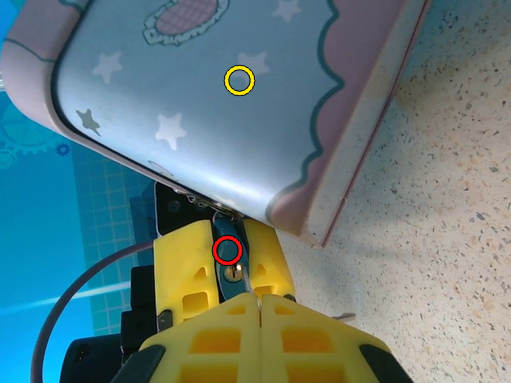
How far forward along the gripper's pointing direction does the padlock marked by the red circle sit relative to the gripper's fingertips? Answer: 24 mm.
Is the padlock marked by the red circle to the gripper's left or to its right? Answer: Left.
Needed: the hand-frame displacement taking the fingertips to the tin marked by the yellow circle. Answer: Left by 4 mm; up by 66 mm; back by 11 mm.
